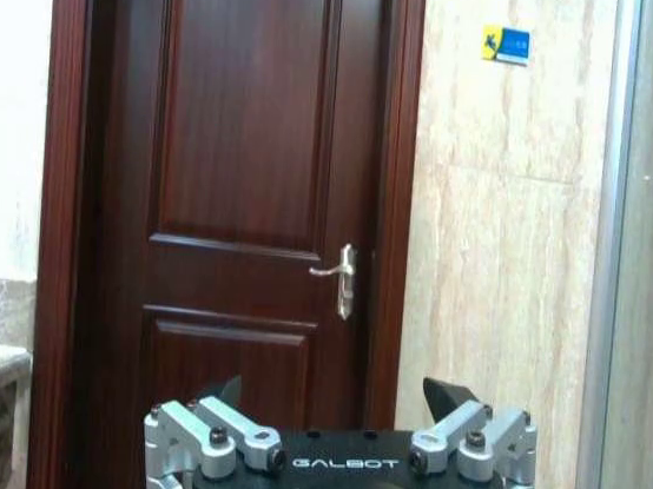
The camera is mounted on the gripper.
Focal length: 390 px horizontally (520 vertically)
How far would I have to move to get from the spot at pixel (x=250, y=368) to the spot at pixel (x=464, y=54) in a straight line in cm? No need to be exact. Return JSON. -> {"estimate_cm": 79}
Please tell me the depth of the spot at pixel (x=351, y=271) as seen from the camera. Measure in cm. No need to be exact. Return JSON. -> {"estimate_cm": 98}
Range to the spot at pixel (x=391, y=299) in cm? No need to be exact. Return JSON. -> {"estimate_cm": 88}
For this image, determine the depth of the spot at pixel (x=417, y=348). Measure in cm. No need to be exact. Return JSON. -> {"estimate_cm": 92}
